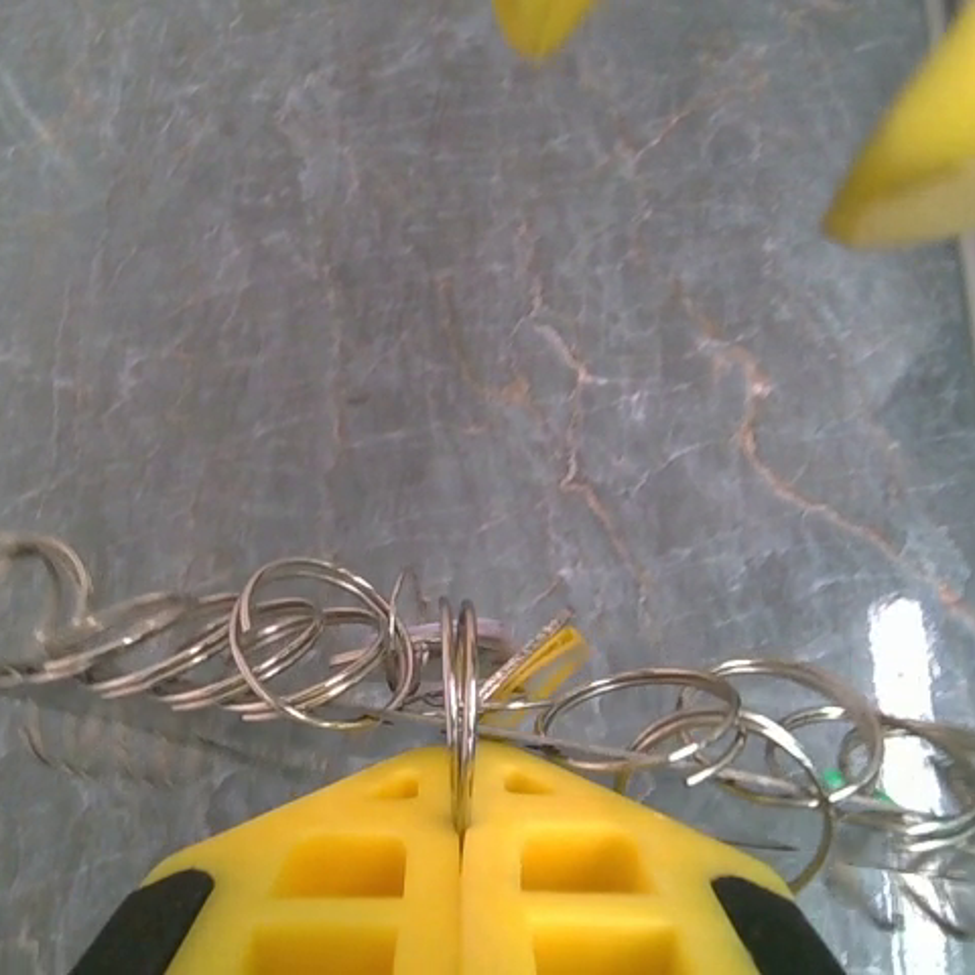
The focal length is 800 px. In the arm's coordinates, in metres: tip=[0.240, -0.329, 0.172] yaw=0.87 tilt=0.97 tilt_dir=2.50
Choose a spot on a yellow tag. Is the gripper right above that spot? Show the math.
Yellow tag: pixel (551, 671)
Where the gripper would land: (459, 785)
Error right in the image ~ 0.015 m
Error up in the image ~ 0.060 m
Image right, in the arm's axes = (cos(yaw), sin(yaw)) = (cos(0.87), sin(0.87)) = (0.645, 0.764)
Image up, in the arm's axes = (-sin(yaw), cos(yaw)) = (-0.764, 0.645)
Move = error right * image right + error up * image up = 0.015 * (0.645, 0.764) + 0.060 * (-0.764, 0.645) = (-0.036, 0.050) m
New position = tip + move = (0.240, -0.329) + (-0.036, 0.050) = (0.204, -0.279) m
Distance to move = sqrt((-0.036)**2 + 0.050**2) = 0.062 m
Lined up (within 0.02 m)? 0.062 >= 0.02, so no
